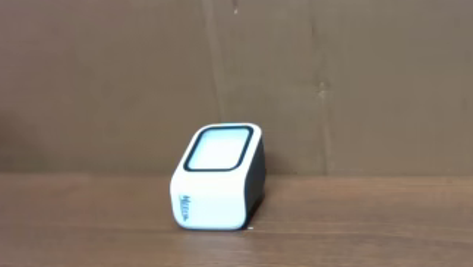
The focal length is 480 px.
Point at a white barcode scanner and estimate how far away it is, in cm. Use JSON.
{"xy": [218, 175], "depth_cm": 52.5}
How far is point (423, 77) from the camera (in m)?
0.565
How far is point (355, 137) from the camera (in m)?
0.620
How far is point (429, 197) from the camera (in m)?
0.561
